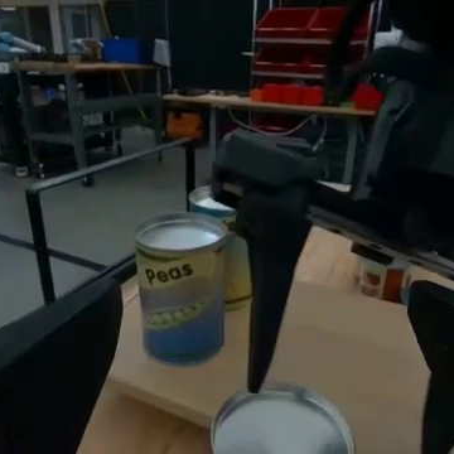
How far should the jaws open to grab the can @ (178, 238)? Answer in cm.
6.4 cm
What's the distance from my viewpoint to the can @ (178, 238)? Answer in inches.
11.7 in
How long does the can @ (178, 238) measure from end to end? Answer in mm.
117 mm
